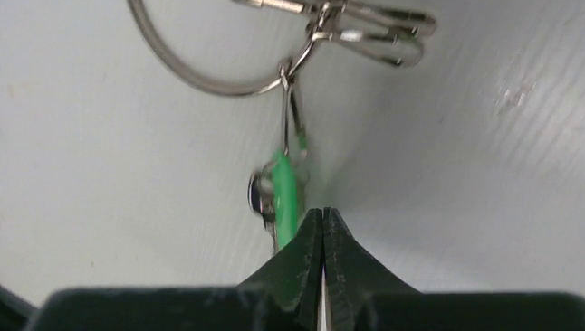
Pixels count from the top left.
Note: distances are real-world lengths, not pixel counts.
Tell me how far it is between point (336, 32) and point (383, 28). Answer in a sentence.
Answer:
My estimate is 16 mm.
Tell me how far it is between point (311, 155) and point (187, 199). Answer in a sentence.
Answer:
My estimate is 66 mm.
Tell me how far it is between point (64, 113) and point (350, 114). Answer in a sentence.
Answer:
My estimate is 139 mm.
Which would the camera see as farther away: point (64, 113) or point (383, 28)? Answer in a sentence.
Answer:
The more distant is point (64, 113).
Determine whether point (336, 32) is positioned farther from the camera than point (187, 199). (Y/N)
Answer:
N
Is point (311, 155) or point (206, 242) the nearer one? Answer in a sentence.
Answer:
It's point (311, 155).
